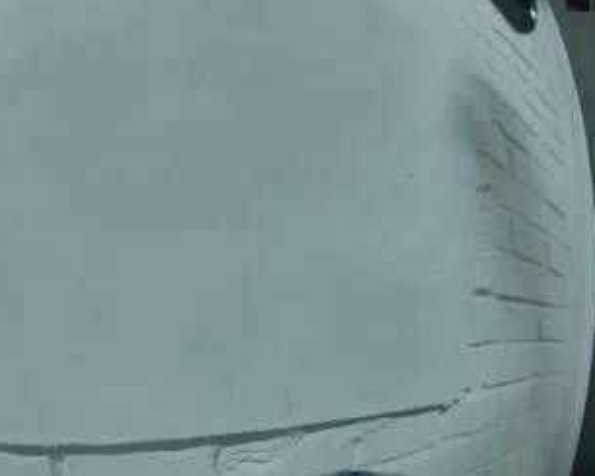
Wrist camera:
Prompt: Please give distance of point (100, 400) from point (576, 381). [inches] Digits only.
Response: 31.6

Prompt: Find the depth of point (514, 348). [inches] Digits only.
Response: 12.6

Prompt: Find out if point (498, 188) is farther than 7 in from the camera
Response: yes

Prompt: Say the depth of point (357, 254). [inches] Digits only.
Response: 9.5

